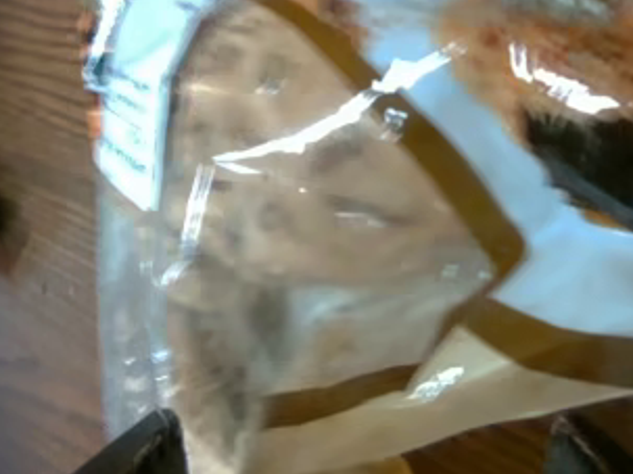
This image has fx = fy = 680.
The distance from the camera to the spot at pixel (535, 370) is 10.9 centimetres.
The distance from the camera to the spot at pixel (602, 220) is 9.5 centimetres.
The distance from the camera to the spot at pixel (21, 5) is 21.2 centimetres.
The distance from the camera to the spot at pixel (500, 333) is 11.0 centimetres.
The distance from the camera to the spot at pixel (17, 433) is 33.6 centimetres.
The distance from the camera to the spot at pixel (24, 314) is 28.5 centimetres.
